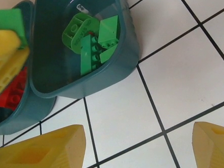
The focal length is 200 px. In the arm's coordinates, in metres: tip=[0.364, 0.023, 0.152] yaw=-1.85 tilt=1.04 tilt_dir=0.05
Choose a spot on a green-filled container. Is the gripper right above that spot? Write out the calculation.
Green-filled container: pixel (124, 58)
Spot straight below the gripper: (206, 150)
Error right in the picture ≈ -0.068 m
Error up in the picture ≈ 0.101 m
Picture right, in the arm's axes = (cos(yaw), sin(yaw)) = (cos(-1.85), sin(-1.85)) = (-0.276, -0.961)
Picture up, in the arm's axes = (-sin(yaw), cos(yaw)) = (0.961, -0.276)
Move = error right × picture right + error up × picture up = -0.068 × (-0.276, -0.961) + 0.101 × (0.961, -0.276) = (0.116, 0.037) m
Goal = tip + move = (0.364, 0.023) + (0.116, 0.037) = (0.480, 0.060) m
Distance to move = √(0.116² + 0.037²) = 0.122 m
Lined up (within 0.02 m)? 0.122 ≥ 0.02, so no
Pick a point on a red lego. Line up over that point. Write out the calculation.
Red lego: pixel (11, 93)
Spot straight below the gripper: (206, 150)
Error right in the picture ≈ -0.273 m
Error up in the picture ≈ 0.091 m
Picture right, in the arm's axes = (cos(yaw), sin(yaw)) = (cos(-1.85), sin(-1.85)) = (-0.276, -0.961)
Picture up, in the arm's axes = (-sin(yaw), cos(yaw)) = (0.961, -0.276)
Move = error right × picture right + error up × picture up = -0.273 × (-0.276, -0.961) + 0.091 × (0.961, -0.276) = (0.163, 0.237) m
Goal = tip + move = (0.364, 0.023) + (0.163, 0.237) = (0.527, 0.260) m
Distance to move = √(0.163² + 0.237²) = 0.288 m
Already lined up (within 0.02 m)? 0.288 ≥ 0.02, so no
